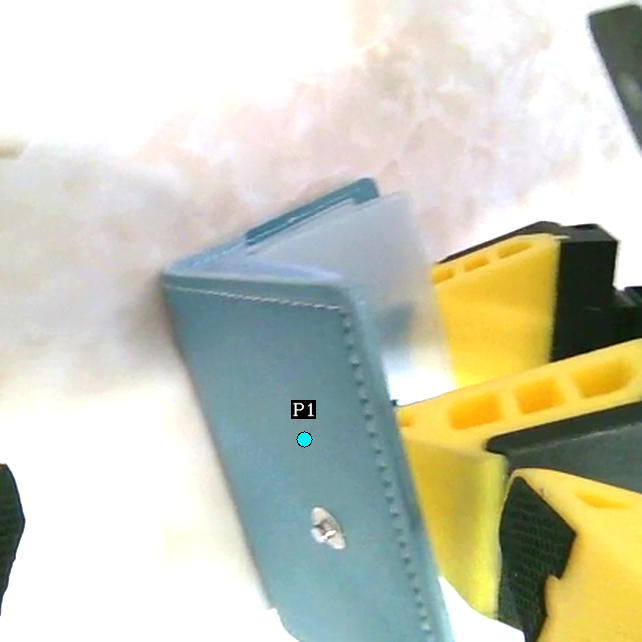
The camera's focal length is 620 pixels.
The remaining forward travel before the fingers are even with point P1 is 1 inch.
